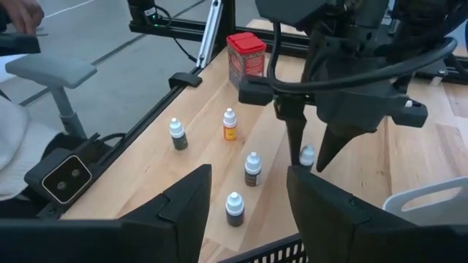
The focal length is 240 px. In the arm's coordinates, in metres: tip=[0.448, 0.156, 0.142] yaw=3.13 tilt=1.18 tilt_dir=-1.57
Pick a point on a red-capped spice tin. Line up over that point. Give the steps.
Red-capped spice tin: at (246, 46)
Where the gripper would land: (250, 255)
Gap right in the image ≈ 0.009 m
Gap up in the image ≈ 0.292 m
Image right, in the arm's axes = (cos(yaw), sin(yaw)) = (cos(3.13), sin(3.13)) = (-1.000, 0.012)
Image up, in the arm's axes = (-sin(yaw), cos(yaw)) = (-0.012, -1.000)
Move = gap right · image right + gap up · image up = 0.009 · (-1.000, 0.012) + 0.292 · (-0.012, -1.000) = (-0.013, -0.292) m
New position = tip + move = (0.448, 0.156) + (-0.013, -0.292) = (0.435, -0.136) m
Distance to move = √((-0.013)² + (-0.292)²) = 0.292 m
Lined up already (within 0.02 m)? 0.292 ≥ 0.02, so no
